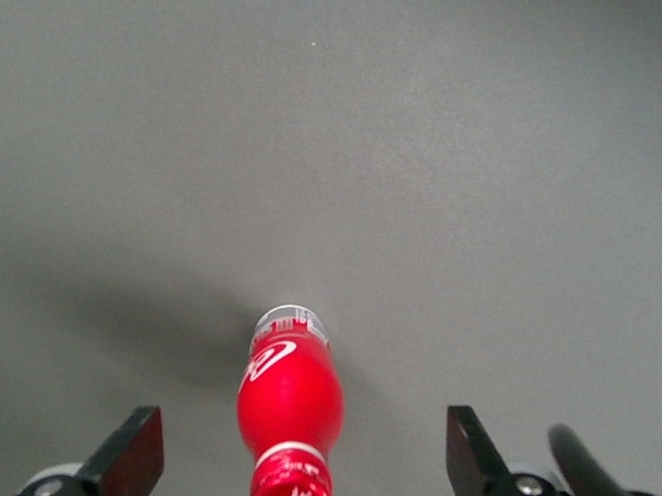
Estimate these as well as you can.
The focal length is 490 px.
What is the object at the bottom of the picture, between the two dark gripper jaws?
It is a red bottle with white markings.

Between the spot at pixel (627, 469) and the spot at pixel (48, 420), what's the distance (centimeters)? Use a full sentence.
The distance of the spot at pixel (627, 469) from the spot at pixel (48, 420) is about 43.9 cm.

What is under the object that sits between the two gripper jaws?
A plain grey surface

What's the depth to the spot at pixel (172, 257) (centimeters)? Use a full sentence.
Seen from the camera, the spot at pixel (172, 257) lies at a depth of 32.5 cm.

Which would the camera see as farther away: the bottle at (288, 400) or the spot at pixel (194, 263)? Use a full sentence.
Of the bottle at (288, 400) and the spot at pixel (194, 263), the one sitting further away is the spot at pixel (194, 263).

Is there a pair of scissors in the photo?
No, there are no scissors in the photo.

